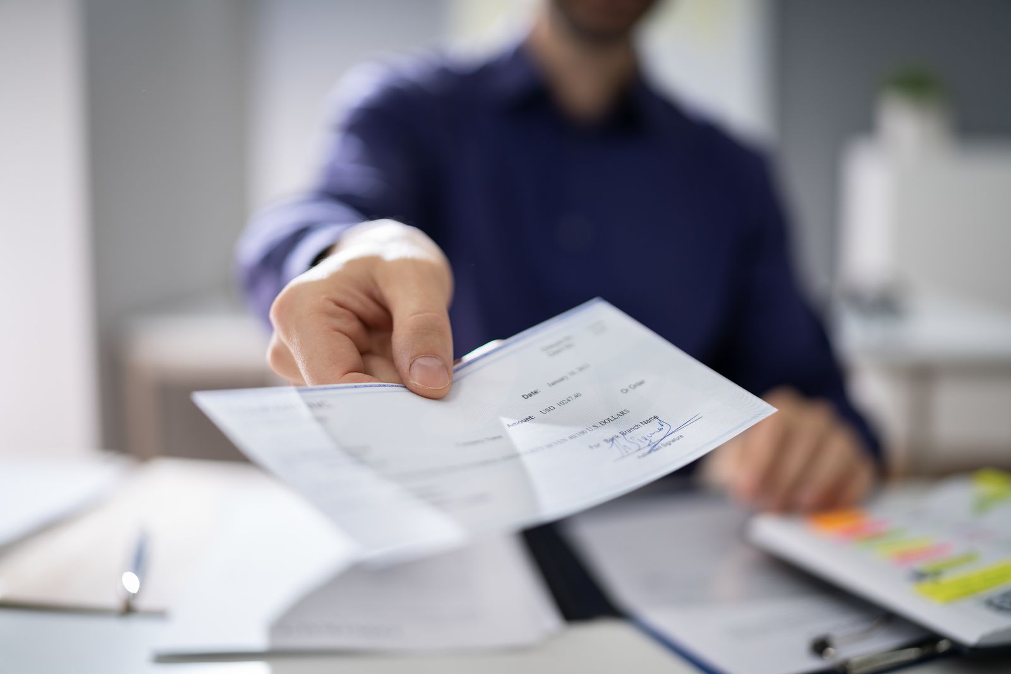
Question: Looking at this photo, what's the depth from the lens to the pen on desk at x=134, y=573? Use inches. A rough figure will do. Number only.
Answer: 24

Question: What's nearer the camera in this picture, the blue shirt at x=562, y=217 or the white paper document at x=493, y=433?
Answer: white paper document

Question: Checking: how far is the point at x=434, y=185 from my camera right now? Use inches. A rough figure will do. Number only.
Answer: 39

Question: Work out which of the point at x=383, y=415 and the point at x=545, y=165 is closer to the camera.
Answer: point at x=383, y=415

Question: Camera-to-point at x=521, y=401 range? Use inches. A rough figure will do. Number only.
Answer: 17

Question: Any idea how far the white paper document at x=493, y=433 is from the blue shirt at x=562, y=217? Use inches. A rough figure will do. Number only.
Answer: 23

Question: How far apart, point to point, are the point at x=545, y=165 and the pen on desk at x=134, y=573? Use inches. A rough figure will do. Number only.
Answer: 22

